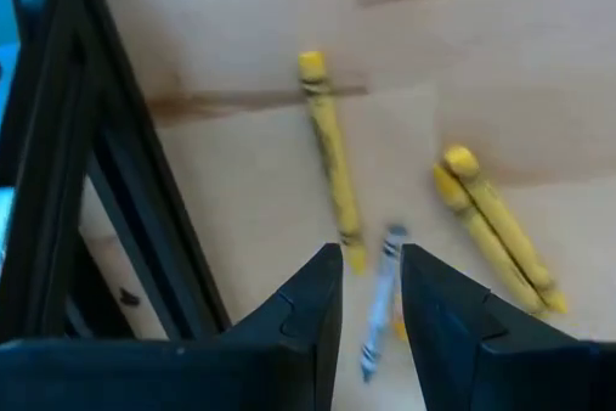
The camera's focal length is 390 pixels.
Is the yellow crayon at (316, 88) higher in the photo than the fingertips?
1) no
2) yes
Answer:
2)
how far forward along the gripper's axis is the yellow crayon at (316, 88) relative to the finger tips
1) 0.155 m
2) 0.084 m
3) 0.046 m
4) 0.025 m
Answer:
3)
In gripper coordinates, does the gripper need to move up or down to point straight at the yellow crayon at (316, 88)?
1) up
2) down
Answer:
1)
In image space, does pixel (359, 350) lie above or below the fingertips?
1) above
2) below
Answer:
2)
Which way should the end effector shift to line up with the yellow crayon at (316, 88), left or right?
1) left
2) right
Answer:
1)
